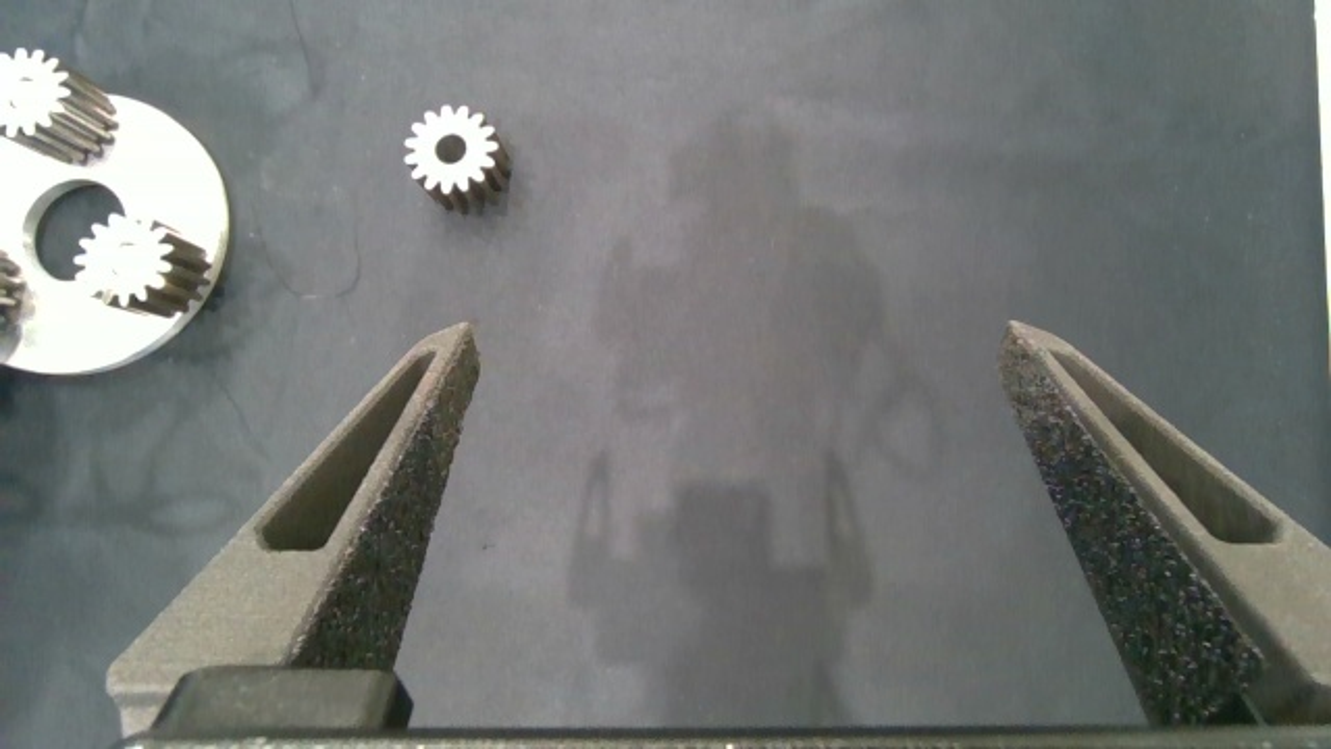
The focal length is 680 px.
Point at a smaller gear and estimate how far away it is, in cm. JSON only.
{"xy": [460, 165], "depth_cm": 30.0}
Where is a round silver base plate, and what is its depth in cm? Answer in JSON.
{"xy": [75, 336], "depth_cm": 31.0}
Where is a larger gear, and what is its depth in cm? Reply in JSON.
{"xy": [57, 113], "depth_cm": 29.9}
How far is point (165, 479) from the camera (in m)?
0.308
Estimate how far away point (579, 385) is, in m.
0.312
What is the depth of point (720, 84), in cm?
33.3
